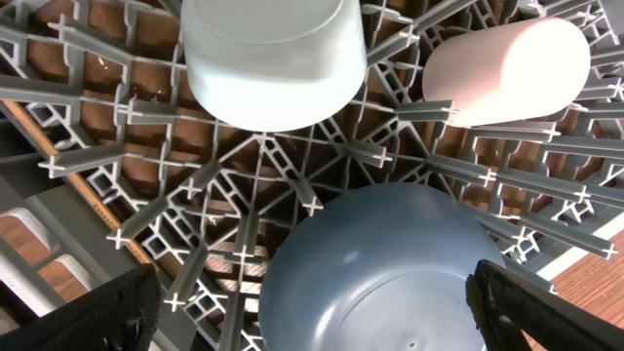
### From where the camera is, is the point at (273,49) the more distant one compared to the pink cup at (507,67)?
Nope

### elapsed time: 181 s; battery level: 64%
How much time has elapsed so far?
181 seconds have elapsed.

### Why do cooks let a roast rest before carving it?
So it keeps its juices

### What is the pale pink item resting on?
The grey dish rack

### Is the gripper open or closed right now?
It's open

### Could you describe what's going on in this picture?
A grey rack with rows of prongs holds a few pieces of dishware, including a dark blue one, a pale whitish one and a light pink one. Two black gripper fingers reach in from the bottom corners, on either side of the blue dish. A brown surface shows through the gaps in the rack.

